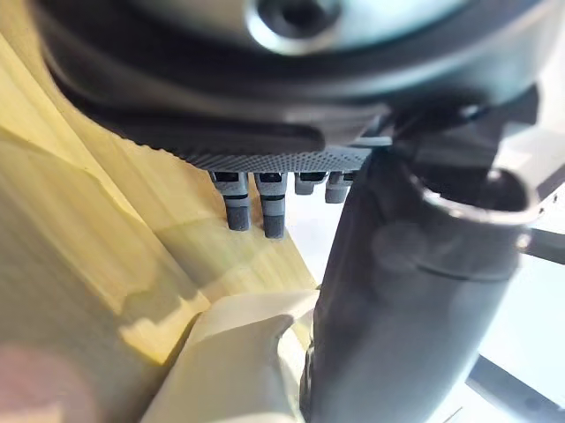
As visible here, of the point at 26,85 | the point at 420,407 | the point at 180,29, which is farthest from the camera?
the point at 26,85

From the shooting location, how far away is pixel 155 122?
0.056 meters

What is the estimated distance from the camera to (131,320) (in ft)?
0.315

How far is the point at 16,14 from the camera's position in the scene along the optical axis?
0.080 m

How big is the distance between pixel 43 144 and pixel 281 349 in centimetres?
10.3

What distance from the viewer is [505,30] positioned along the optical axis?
1.58 inches

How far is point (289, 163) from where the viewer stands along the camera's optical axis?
0.218ft

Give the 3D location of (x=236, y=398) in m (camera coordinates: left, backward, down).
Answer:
(0.015, -0.071, 0.047)

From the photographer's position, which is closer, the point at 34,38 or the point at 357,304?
the point at 357,304

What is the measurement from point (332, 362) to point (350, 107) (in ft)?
0.190

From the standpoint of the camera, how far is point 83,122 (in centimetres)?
9.8

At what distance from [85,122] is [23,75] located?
2.1cm

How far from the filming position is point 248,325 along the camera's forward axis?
0.301 ft

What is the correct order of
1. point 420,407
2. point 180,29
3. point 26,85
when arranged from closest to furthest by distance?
point 180,29
point 420,407
point 26,85

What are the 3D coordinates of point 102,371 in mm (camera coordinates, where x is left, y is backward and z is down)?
(58, -79, 45)

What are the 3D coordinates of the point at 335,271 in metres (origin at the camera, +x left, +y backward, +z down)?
(-0.010, -0.061, 0.011)

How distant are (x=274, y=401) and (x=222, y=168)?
0.064 meters

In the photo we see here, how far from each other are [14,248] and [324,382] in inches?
3.58

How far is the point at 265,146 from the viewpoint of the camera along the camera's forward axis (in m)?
0.058

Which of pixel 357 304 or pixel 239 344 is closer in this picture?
pixel 357 304

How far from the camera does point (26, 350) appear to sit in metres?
0.062
